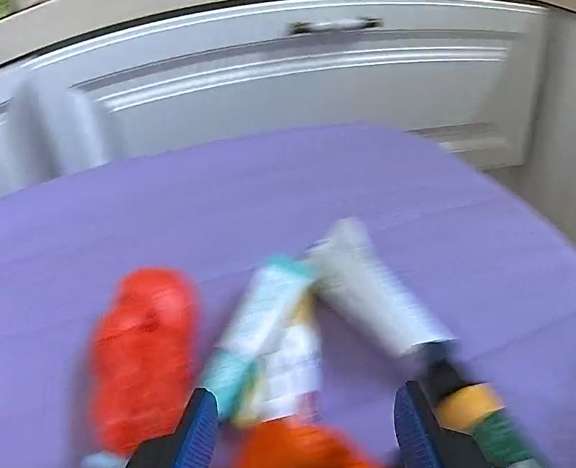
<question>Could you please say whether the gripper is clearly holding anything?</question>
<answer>Nothing clearly held</answer>
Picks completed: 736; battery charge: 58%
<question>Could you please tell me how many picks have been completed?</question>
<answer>736 picks</answer>
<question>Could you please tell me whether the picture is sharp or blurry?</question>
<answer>Quite blurry</answer>
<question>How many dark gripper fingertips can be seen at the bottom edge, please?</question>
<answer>Two dark gripper fingertips can be seen.</answer>
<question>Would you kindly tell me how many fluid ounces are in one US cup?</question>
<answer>8 fluid ounces</answer>
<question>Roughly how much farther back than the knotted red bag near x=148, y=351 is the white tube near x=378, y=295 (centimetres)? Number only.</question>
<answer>2.8</answer>
